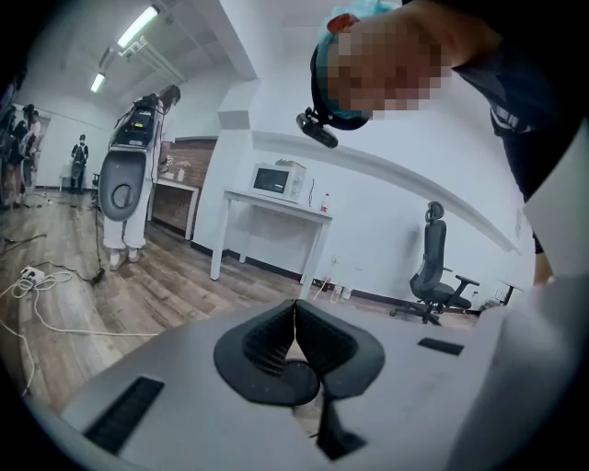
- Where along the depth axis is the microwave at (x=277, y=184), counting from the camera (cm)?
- Looks like 97.9 centimeters.
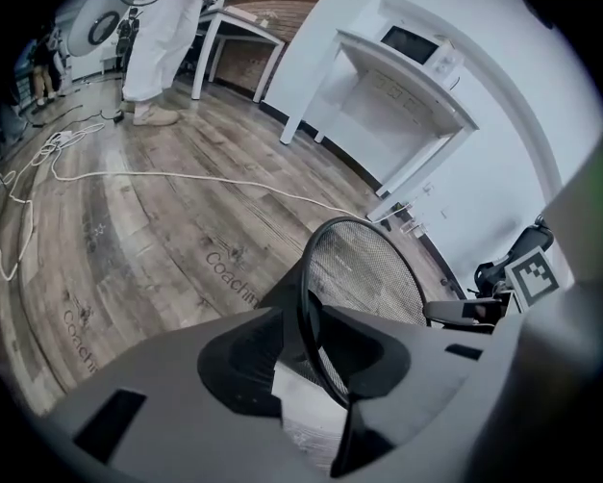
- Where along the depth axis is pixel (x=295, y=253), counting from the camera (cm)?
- Looks like 45.8 centimeters.
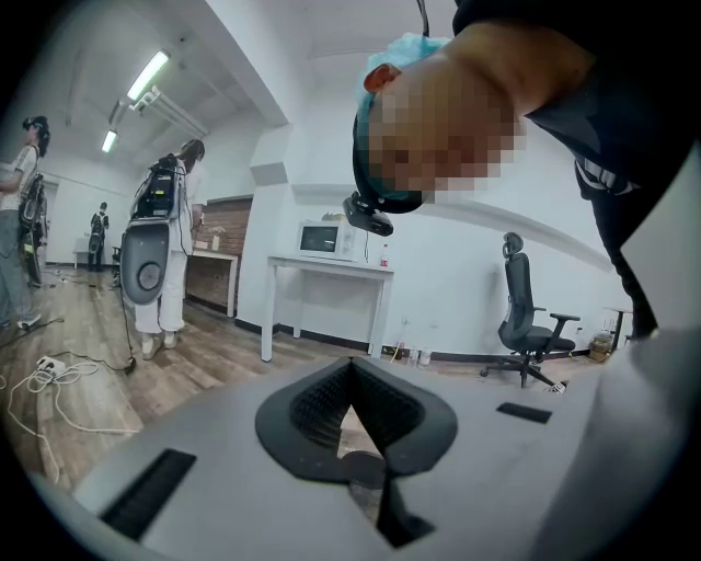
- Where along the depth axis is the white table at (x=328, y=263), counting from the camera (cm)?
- Looks like 94.0 centimeters.
